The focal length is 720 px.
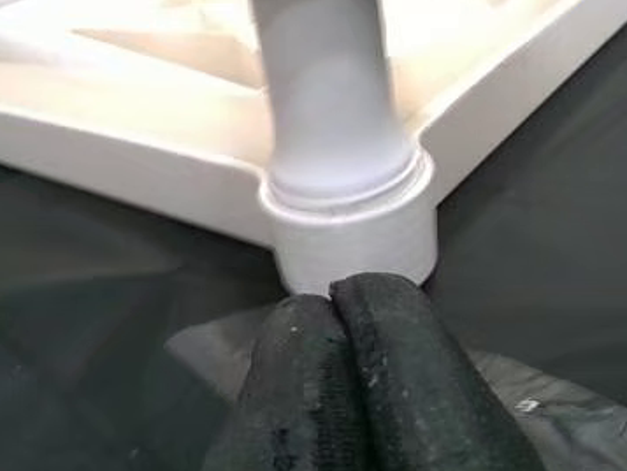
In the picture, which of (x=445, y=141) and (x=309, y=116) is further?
(x=445, y=141)

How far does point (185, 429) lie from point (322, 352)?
123 millimetres

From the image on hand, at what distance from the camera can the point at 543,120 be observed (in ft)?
0.999

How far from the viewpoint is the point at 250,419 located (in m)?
0.067

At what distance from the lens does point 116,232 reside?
0.291m

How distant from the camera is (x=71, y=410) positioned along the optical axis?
202 mm

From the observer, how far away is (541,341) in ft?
0.625

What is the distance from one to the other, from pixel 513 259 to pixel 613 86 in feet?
0.471

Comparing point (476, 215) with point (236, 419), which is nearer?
point (236, 419)

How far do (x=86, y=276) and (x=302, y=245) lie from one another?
98mm

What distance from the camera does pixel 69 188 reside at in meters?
0.340

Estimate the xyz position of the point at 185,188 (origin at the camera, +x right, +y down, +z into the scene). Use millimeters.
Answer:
(-50, -18, 269)

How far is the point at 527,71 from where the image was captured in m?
0.288

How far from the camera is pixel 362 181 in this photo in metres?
0.204

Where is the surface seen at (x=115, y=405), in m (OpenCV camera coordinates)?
(-0.058, 0.049, 0.201)

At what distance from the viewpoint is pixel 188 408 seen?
193mm

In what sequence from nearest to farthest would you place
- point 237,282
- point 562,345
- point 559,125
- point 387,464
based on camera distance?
1. point 387,464
2. point 562,345
3. point 237,282
4. point 559,125

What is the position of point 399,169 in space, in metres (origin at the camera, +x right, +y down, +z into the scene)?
(0.024, -0.019, 0.208)

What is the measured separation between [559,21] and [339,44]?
0.156 meters

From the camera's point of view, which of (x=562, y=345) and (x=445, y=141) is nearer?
(x=562, y=345)

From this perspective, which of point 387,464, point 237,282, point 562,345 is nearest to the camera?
point 387,464

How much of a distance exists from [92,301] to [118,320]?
19mm

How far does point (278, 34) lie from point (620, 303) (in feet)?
0.394
